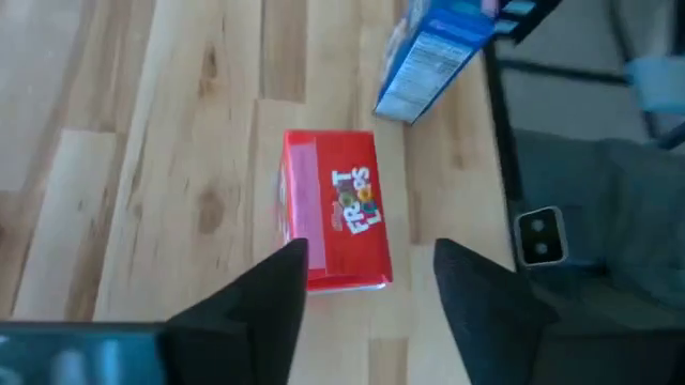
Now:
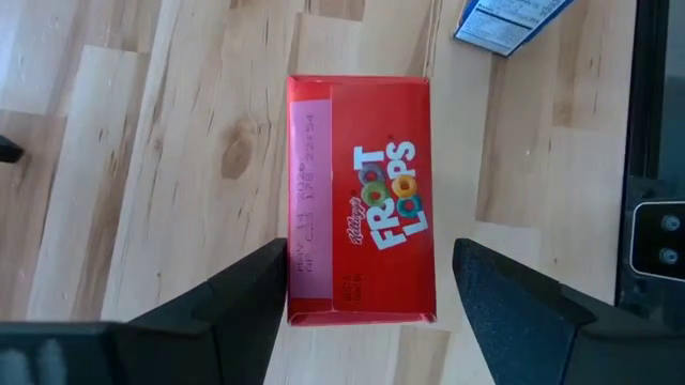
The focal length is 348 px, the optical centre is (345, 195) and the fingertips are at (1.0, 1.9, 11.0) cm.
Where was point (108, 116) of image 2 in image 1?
[87, 188]
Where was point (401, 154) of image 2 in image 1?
[361, 175]
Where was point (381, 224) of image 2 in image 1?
[353, 217]
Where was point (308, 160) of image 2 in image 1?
[302, 181]
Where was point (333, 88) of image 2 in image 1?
[315, 135]
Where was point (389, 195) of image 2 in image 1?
[356, 199]
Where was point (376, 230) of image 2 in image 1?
[350, 221]
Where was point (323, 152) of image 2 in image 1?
[312, 175]
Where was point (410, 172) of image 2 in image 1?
[367, 186]
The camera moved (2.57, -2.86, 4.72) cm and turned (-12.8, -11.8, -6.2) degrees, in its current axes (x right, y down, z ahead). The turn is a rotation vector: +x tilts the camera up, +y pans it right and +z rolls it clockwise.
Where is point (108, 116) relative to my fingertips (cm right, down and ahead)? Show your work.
In image 1: (87, 188)
Lens distortion: small
Without the rotation = (87, 188) rotated by (12.8, 11.8, 6.2) degrees = (184, 92)
Disparity in x = 184 − 108 = 76 px
Pixels from centre = 184 − 345 = -161 px
Depth = (focal length × move right − pixels from centre × move ahead) / disparity = (348 × 2.57 − (-161) × 4.72) / 76 = (894.36 − (-759.92)) / 76 = 1654.28 / 76 = 21.8 cm
Right of the camera = (x − centre x) × depth / focal length = (108 − 345) × 21.8 / 348 = -14.8 cm
Down from the camera = (y − centre y) × depth / focal length = (116 − 195) × 21.8 / 348 = -4.9 cm
From the fingertips = (right, down, depth) − fingertips = (-14.8, -4.9, 21.8) − (1.0, 1.9, 11.0) = (-15.8, -6.8, 10.8) cm
Between the fingers? no
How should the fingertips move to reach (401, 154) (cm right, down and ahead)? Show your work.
In image 1: (361, 175)
Lens distortion: small
Without the rotation = (361, 175) rotated by (12.8, 11.8, 6.2) degrees = (444, 99)
Disparity in y = 99 − 154 = -55 px
Pixels from centre = 99 − 195 = -96 px
Depth = (focal length × move down − pixels from centre × move ahead) / disparity = (348 × (-2.86) − (-96) × 4.72) / (-55) = (-995.28 − (-453.12)) / (-55) = -542.16 / (-55) = 9.9 cm
Right of the camera = (x − centre x) × depth / focal length = (401 − 345) × 9.9 / 348 = 1.6 cm
Down from the camera = (y − centre y) × depth / focal length = (154 − 195) × 9.9 / 348 = -1.2 cm
From the fingertips = (right, down, depth) − fingertips = (1.6, -1.2, 9.9) − (1.0, 1.9, 11.0) = (0.6, -3.1, -1.1) cm
Between the fingers? no
